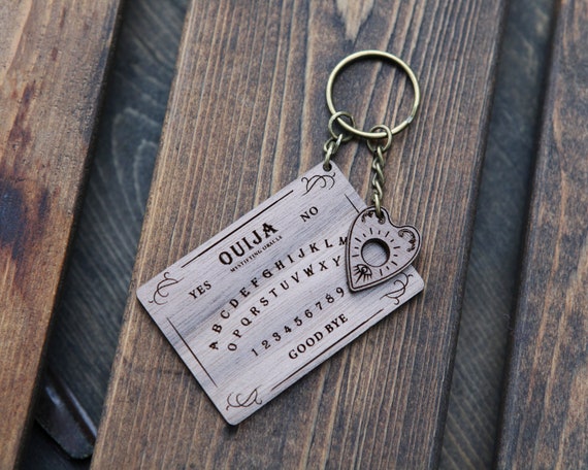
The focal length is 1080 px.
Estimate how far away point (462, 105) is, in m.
0.302
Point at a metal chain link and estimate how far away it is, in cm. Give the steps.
Position in the image: (379, 167)
Opposite edges: (378, 217), (381, 125)
Span in pixels = √((381 - 378)² + (217 - 125)²) = 92 px
Real span ≈ 2.5 cm
Distance = focal length · real span / span in pixels = 1080 · 2.5 / 92 = 29.3 cm
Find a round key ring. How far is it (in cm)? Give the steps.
Position in the image: (372, 56)
Opposite edges: (331, 73), (416, 111)
Span in pixels = √((416 - 331)² + (111 - 73)²) = 93 px
Real span ≈ 2.6 cm
Distance = focal length · real span / span in pixels = 1080 · 2.6 / 93 = 30.2 cm
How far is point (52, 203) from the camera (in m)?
0.293
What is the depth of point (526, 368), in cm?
29.4
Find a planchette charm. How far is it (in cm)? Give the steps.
Position in the image: (378, 249)
Opposite edges: (349, 288), (403, 226)
Span in pixels = √((403 - 349)² + (288 - 226)²) = 82 px
Real span ≈ 2.2 cm
Distance = focal length · real span / span in pixels = 1080 · 2.2 / 82 = 29.0 cm
